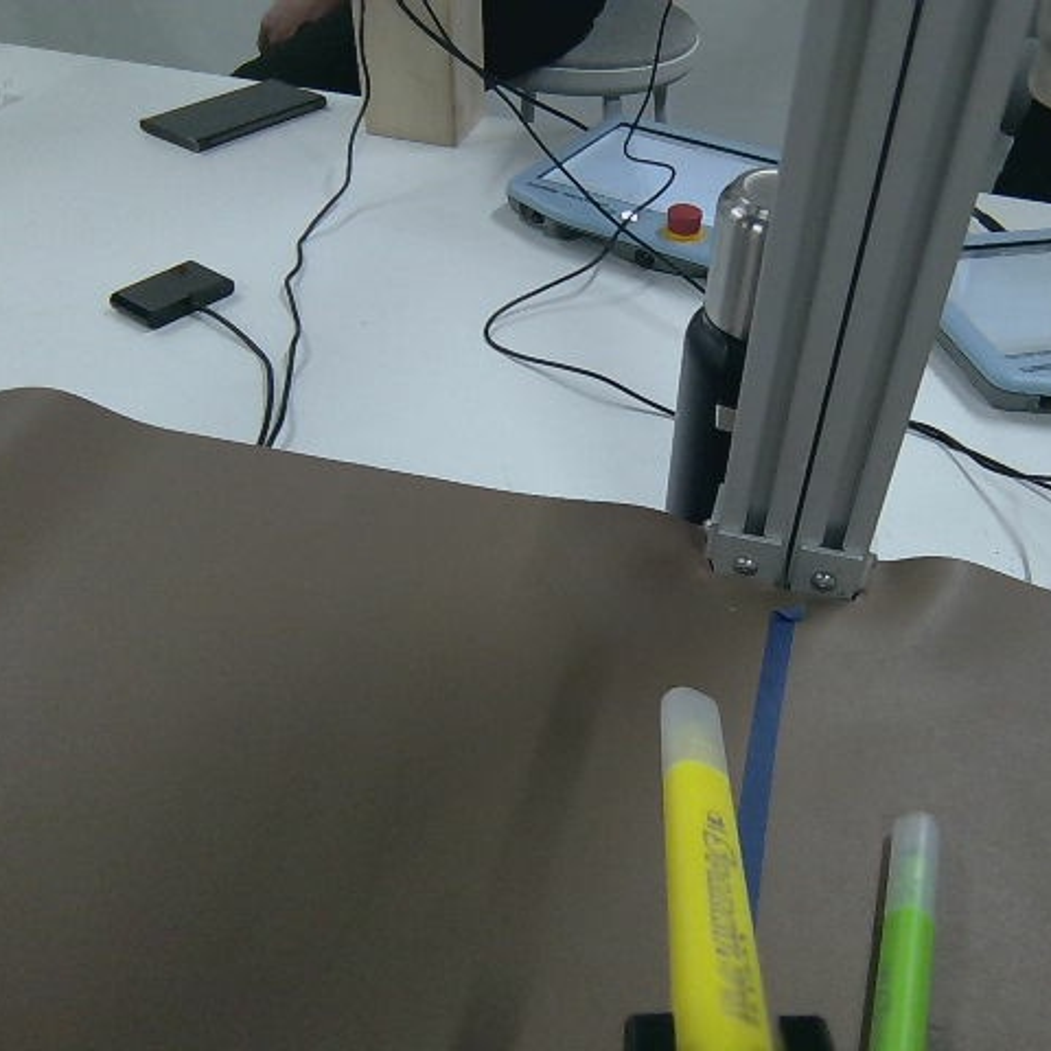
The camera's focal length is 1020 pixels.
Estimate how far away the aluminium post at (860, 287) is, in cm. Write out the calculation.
Real size: about 6.1 cm
Edges: (763, 269), (942, 303)
Apparent size = sqrt((942 - 763)^2 + (303 - 269)^2) = 182 px
Depth = focal length * real size / apparent size = 1020 * 6.1 / 182 = 34.2 cm
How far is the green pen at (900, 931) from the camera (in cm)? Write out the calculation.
Real size: about 1.6 cm
Edges: (882, 930), (934, 935)
Apparent size = sqrt((934 - 882)^2 + (935 - 930)^2) = 52 px
Depth = focal length * real size / apparent size = 1020 * 1.6 / 52 = 31.4 cm
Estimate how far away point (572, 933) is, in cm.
30.8
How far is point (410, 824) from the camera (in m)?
0.331
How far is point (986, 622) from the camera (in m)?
0.419
